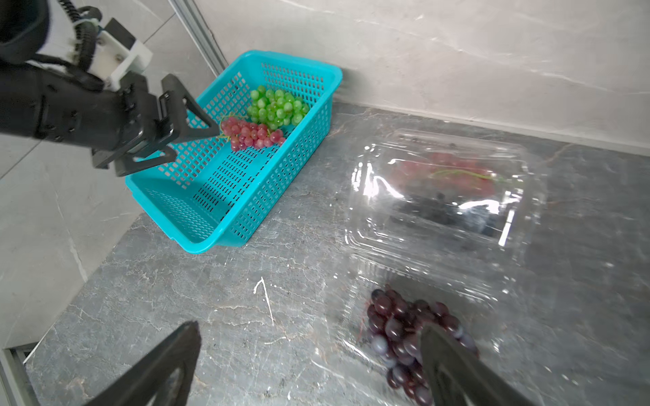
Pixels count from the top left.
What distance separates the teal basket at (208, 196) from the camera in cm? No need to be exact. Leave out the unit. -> 46
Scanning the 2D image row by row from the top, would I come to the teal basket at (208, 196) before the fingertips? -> yes
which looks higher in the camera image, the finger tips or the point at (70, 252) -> the point at (70, 252)
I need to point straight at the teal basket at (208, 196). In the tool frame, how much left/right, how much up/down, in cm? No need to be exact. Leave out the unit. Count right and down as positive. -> [-21, 11]
